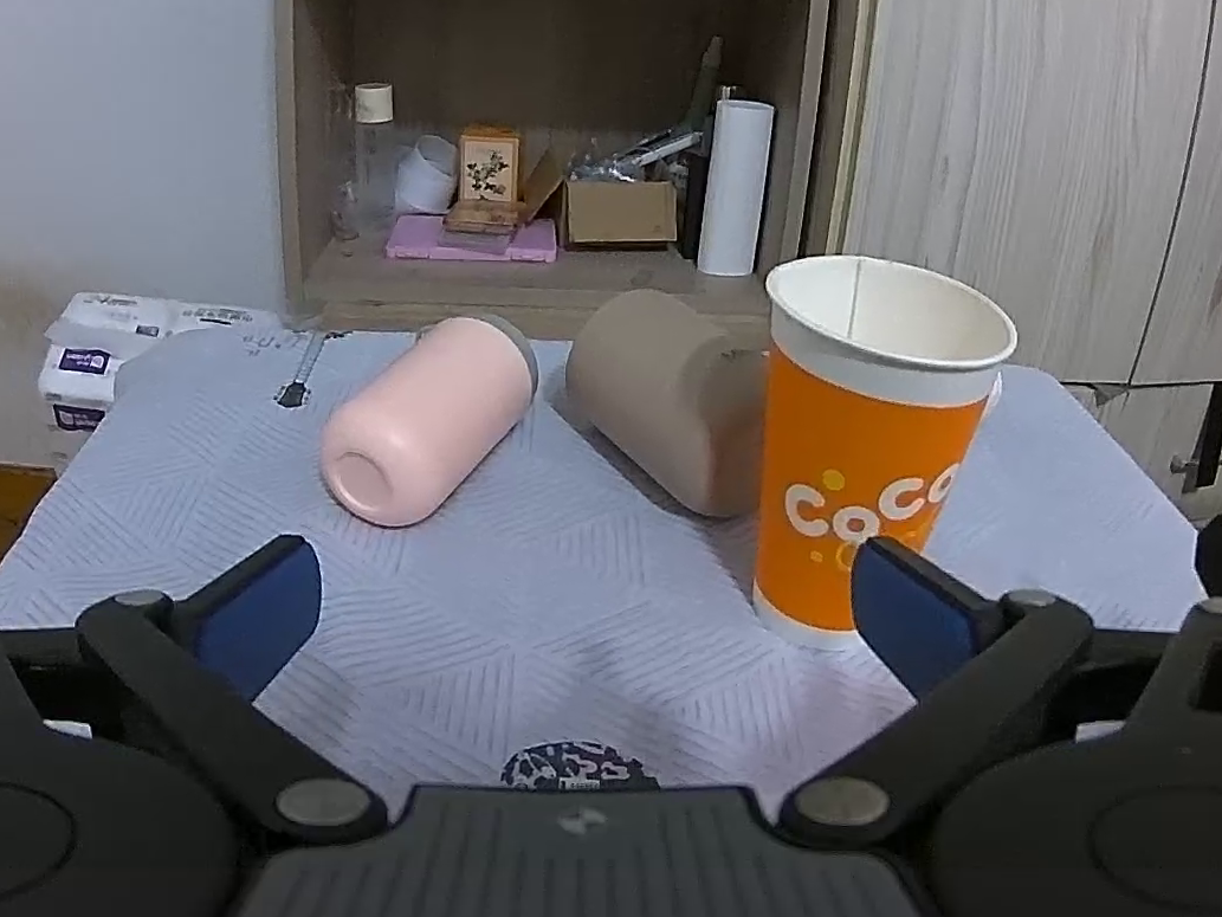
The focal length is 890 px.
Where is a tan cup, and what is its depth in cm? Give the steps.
Pixel: (667, 402)
Endpoints: (638, 463), (728, 330)
Span in pixels = sqrt((728 - 638)^2 + (463 - 330)^2) = 161 px
Physical span: about 7.2 cm
Distance = focal length * physical span / span in pixels = 890 * 7.2 / 161 = 39.8 cm
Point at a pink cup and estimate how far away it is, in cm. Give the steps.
Pixel: (424, 425)
Endpoints: (384, 369), (476, 469)
Span in pixels = sqrt((476 - 384)^2 + (469 - 369)^2) = 136 px
Physical span: about 6.0 cm
Distance = focal length * physical span / span in pixels = 890 * 6.0 / 136 = 39.3 cm
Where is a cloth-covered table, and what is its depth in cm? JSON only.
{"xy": [446, 592], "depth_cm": 34.1}
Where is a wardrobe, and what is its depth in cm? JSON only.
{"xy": [1157, 82], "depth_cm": 69.4}
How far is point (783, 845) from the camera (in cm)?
5.5
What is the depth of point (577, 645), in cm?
31.9
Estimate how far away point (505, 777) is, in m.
0.26
